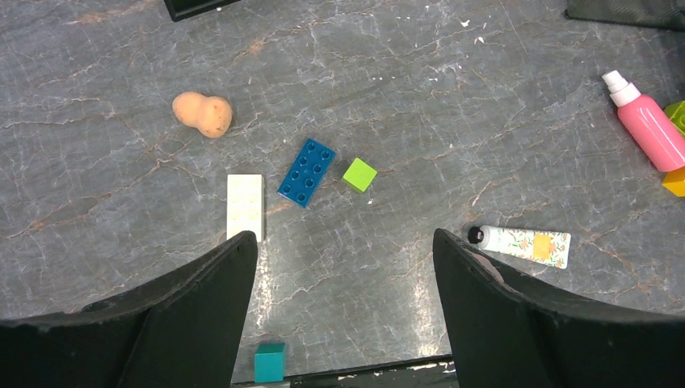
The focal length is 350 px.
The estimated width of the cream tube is 28 mm.
